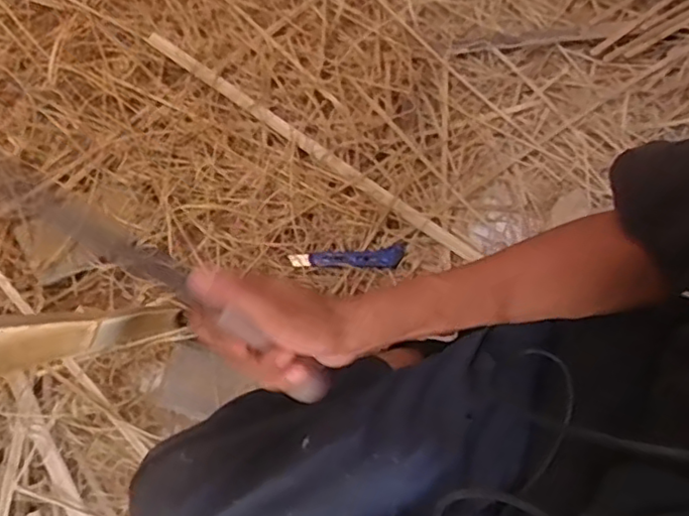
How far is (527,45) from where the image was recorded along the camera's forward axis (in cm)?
106.7

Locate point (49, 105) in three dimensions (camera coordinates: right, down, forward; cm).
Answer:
(-45.4, -23.6, 99.4)

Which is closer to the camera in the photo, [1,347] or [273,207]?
[1,347]

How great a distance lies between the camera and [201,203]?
942 mm

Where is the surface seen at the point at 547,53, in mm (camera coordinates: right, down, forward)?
(337, -340, 1072)

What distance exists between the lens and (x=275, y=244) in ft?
3.080

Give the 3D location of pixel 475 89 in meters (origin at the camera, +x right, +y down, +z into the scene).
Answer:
(0.214, -0.276, 1.052)

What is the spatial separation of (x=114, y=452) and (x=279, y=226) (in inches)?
15.85

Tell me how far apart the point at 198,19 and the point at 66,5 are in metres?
0.224

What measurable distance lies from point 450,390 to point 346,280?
388 millimetres

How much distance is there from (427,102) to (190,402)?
588mm

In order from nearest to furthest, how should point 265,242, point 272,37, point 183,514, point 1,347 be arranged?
point 1,347 < point 183,514 < point 265,242 < point 272,37

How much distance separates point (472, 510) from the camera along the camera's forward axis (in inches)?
21.32

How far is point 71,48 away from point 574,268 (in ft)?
2.924

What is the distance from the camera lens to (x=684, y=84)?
1048 millimetres

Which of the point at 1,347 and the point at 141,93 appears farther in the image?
the point at 141,93

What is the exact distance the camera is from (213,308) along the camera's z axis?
0.454 meters

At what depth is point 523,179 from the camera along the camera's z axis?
1.023 metres

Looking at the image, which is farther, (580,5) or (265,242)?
(580,5)

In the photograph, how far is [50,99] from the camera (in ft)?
3.259

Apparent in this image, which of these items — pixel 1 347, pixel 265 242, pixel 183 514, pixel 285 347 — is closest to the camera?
pixel 1 347

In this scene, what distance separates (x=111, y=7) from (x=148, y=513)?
2.724 ft

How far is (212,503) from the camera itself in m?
0.522
